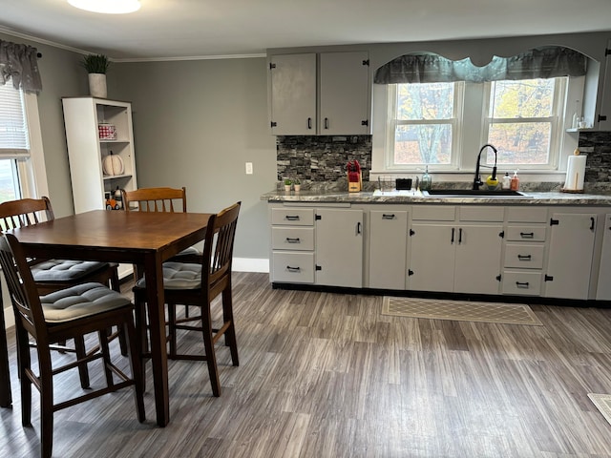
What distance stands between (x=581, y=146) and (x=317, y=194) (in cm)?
233

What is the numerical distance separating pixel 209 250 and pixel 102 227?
0.69 m

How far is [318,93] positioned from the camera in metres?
3.80

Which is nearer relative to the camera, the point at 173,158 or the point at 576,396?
the point at 576,396

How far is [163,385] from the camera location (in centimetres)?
202

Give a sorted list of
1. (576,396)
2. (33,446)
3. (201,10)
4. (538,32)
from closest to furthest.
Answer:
(33,446) < (576,396) < (201,10) < (538,32)

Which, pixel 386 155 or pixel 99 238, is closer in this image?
pixel 99 238

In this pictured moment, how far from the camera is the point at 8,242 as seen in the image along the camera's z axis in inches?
65.9

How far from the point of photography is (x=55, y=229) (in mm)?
2256

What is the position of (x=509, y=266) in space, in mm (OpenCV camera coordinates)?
(1647, 305, 3518)

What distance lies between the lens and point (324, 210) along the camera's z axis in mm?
3713

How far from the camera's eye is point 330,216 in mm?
3709

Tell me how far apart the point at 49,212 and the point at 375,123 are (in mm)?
2769

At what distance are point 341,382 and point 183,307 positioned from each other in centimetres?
167

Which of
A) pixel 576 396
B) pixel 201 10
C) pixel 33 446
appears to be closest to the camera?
pixel 33 446

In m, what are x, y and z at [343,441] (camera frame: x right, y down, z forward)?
(0.17, 0.95, 1.95)

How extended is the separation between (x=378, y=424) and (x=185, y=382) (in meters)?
1.08

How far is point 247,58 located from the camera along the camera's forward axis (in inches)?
163

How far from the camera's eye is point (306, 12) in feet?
9.16

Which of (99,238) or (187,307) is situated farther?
(187,307)

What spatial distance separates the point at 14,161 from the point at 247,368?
8.02 ft

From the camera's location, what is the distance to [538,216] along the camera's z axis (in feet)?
11.2

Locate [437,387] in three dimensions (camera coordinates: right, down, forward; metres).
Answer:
(0.72, 0.86, 2.36)
